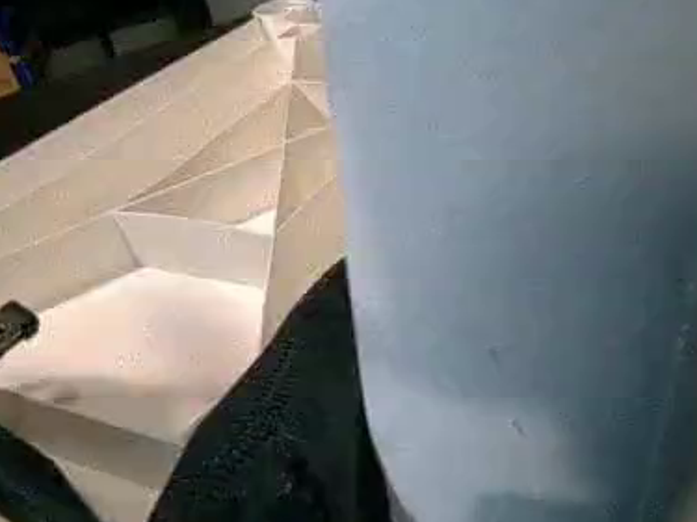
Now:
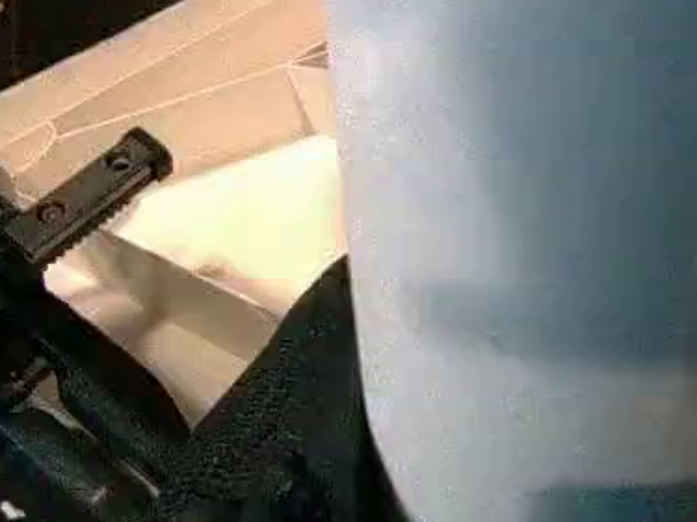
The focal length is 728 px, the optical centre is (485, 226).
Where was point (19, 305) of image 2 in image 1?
out of view
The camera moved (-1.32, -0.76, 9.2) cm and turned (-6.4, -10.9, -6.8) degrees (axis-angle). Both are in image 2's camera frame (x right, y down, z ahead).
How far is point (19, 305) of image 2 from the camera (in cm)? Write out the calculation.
Same point in image 1: out of view, so can't triangulate
Estimated depth ≈ 18.6 cm
